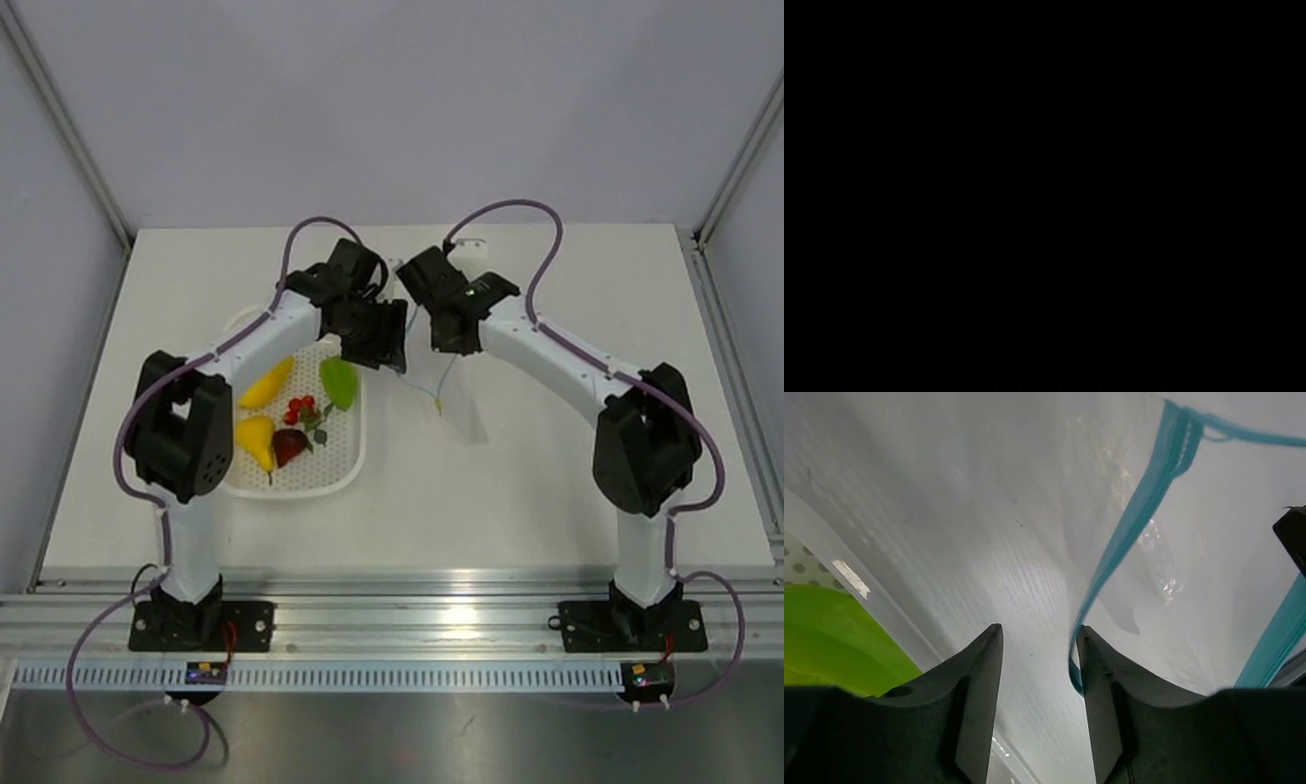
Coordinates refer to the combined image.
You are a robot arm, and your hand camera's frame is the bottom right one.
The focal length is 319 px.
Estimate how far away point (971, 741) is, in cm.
8.0
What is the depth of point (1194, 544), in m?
0.280
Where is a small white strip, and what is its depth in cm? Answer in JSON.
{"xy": [850, 578], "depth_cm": 18.8}
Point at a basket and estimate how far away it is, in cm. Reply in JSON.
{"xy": [796, 556], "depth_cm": 17.5}
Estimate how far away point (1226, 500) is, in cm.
27.5
